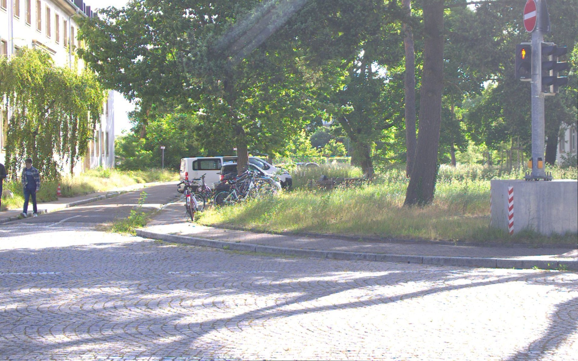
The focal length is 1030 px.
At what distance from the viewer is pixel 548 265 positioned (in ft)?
50.0

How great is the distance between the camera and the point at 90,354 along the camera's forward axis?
8.16 m

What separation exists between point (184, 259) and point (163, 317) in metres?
6.55

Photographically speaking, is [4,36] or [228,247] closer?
[228,247]

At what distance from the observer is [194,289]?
12.1 meters

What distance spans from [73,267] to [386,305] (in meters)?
6.02

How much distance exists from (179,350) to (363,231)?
11453mm

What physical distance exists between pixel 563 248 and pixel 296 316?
8177 millimetres

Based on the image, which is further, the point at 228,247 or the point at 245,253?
the point at 228,247

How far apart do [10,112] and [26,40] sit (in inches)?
220

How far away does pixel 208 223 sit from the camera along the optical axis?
24.4 metres

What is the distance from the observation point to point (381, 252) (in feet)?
55.9

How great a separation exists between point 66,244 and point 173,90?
19.7 meters

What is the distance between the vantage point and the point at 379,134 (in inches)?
2264

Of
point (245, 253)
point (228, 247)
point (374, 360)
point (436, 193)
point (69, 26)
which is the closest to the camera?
point (374, 360)

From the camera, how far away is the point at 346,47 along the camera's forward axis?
69.7 ft

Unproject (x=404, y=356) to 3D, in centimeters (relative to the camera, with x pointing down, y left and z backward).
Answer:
(138, -91, -798)

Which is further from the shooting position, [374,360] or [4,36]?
[4,36]

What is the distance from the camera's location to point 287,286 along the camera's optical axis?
12122 mm

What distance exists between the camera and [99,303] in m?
11.0

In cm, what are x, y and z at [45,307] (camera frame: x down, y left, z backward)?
(134, 250, -1069)

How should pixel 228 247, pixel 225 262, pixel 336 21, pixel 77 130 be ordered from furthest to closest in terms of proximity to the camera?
pixel 77 130
pixel 336 21
pixel 228 247
pixel 225 262

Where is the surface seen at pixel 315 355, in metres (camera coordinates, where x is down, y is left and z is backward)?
(1.38, -0.22, -8.04)
